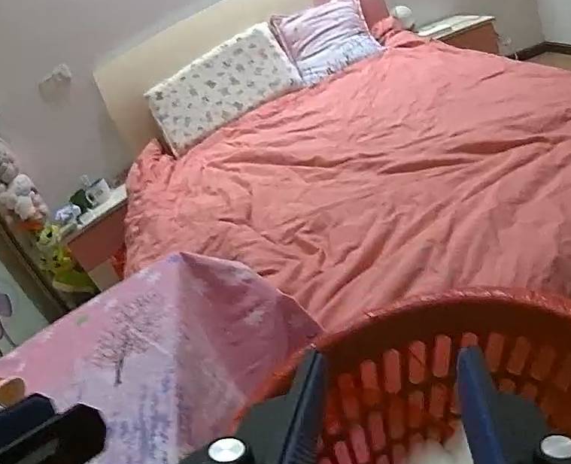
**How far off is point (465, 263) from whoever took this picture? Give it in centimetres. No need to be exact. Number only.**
64

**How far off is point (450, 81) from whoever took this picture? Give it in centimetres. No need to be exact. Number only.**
135

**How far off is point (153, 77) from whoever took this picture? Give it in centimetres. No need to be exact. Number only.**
206

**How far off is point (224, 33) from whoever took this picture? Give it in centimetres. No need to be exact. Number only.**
206

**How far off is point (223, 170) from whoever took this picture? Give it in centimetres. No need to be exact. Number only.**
159

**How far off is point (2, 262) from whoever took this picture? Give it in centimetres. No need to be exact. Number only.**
208

